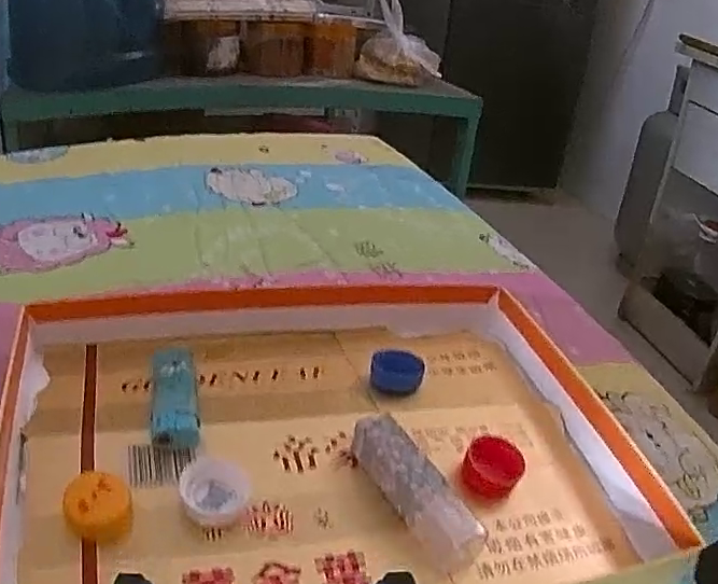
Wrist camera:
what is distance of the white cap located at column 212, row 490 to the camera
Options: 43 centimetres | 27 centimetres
27 centimetres
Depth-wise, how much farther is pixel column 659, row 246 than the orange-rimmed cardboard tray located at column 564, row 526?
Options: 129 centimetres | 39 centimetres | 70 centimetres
129 centimetres
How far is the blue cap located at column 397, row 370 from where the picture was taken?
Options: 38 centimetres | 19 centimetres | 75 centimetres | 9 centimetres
38 centimetres
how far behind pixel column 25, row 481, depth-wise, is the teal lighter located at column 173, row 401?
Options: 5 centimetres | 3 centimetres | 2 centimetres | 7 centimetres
5 centimetres
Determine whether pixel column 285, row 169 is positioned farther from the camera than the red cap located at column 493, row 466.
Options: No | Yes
Yes
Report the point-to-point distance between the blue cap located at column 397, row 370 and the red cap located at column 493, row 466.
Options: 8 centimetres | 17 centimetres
8 centimetres
